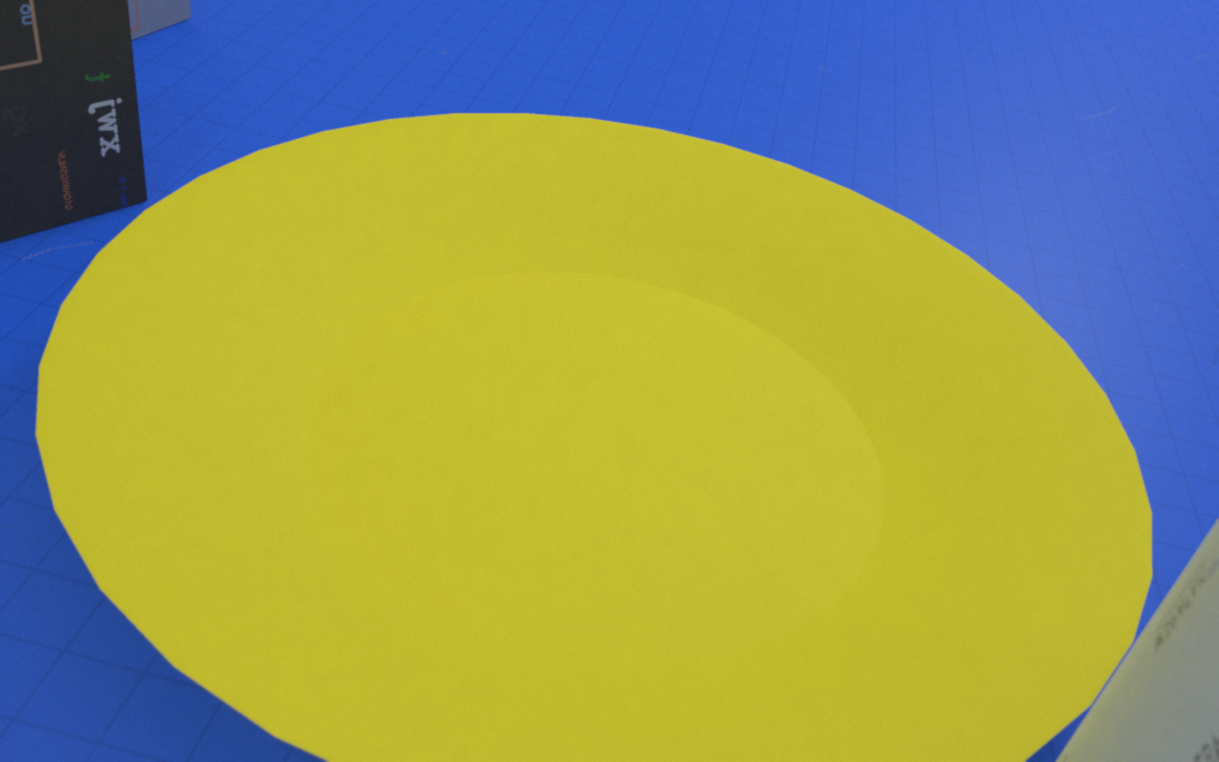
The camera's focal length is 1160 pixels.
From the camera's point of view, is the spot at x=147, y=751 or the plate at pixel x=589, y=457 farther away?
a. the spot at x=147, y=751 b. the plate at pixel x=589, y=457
b. the plate at pixel x=589, y=457

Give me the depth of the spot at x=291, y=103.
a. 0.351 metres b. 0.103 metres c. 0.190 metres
a. 0.351 metres

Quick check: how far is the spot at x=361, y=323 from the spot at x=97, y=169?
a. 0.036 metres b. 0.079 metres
b. 0.079 metres

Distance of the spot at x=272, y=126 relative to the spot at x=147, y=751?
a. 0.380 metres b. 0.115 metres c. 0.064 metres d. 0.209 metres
d. 0.209 metres

